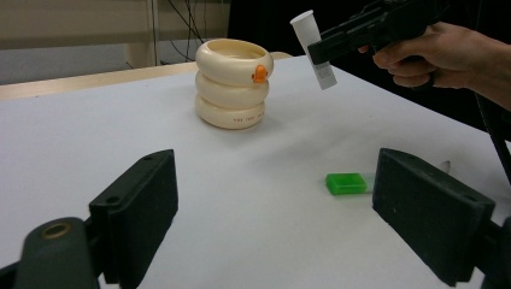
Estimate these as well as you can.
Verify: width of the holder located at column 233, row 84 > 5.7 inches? No
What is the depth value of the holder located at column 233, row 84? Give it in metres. 0.321 metres
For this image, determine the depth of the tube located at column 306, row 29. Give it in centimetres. 28.3 centimetres
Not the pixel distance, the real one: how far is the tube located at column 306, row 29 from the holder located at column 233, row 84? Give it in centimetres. 10.5 centimetres
